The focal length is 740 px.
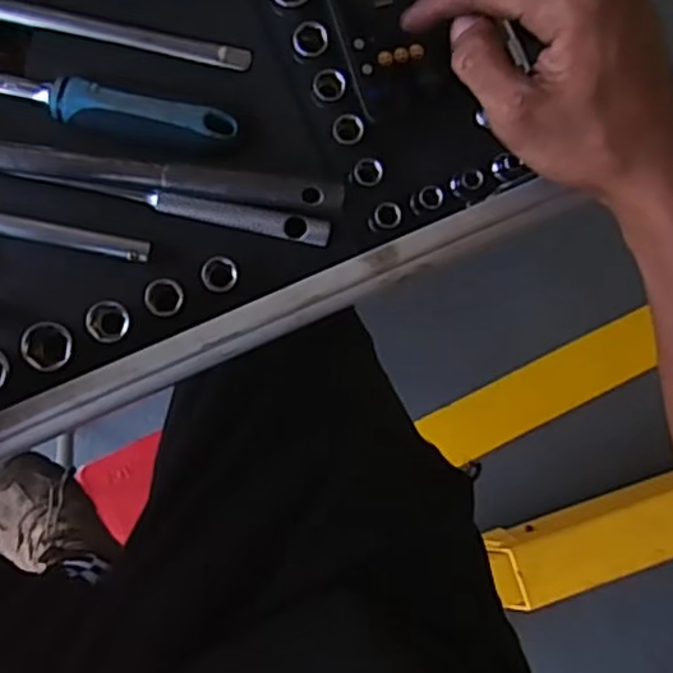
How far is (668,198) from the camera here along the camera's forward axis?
13.89 inches

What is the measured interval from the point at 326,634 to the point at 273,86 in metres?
0.30

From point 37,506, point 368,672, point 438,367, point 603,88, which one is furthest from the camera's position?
point 438,367

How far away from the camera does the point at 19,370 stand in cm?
37.3

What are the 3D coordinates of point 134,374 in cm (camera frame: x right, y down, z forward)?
(-10.1, 1.9, 36.2)

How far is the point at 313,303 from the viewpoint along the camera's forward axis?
1.240 ft

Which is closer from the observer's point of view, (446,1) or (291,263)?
(446,1)

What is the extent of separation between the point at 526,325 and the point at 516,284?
72mm

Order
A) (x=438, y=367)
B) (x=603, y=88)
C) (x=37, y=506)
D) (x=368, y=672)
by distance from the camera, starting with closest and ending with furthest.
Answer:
(x=603, y=88) < (x=368, y=672) < (x=37, y=506) < (x=438, y=367)

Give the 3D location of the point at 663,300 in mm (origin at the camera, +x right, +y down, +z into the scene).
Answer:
(157, -18, 373)

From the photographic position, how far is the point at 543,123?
352mm

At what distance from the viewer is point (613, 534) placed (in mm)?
1153

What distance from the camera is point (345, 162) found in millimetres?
416

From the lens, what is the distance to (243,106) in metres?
0.41

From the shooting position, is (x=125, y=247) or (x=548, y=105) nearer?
(x=548, y=105)

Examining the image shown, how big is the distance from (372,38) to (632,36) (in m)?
0.13

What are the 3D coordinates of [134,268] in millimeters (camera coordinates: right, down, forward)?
(-107, -36, 386)

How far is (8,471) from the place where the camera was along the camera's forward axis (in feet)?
2.51

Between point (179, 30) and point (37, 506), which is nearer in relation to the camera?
point (179, 30)

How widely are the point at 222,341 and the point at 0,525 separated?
1.702 feet

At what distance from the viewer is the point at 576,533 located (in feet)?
3.89

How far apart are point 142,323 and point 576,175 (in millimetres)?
227
